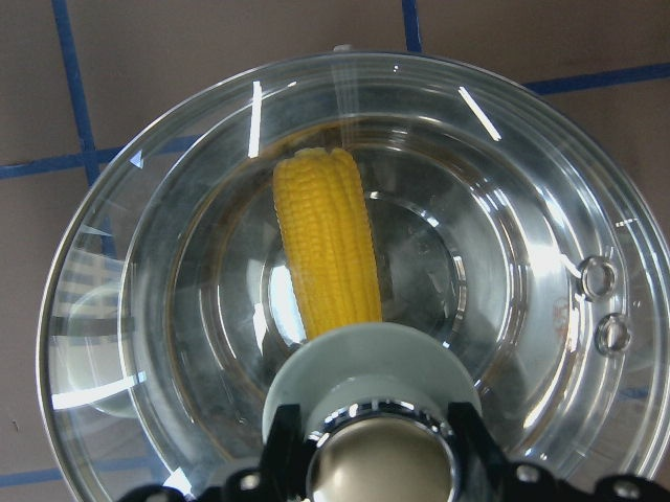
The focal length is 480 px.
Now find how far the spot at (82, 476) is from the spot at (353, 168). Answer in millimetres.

185 mm

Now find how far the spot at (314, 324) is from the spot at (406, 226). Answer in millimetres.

78 mm

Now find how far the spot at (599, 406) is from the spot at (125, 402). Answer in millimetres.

202 mm

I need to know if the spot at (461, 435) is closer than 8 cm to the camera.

no

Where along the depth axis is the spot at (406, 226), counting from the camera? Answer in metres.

0.283 m

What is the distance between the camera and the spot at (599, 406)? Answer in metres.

0.205 m

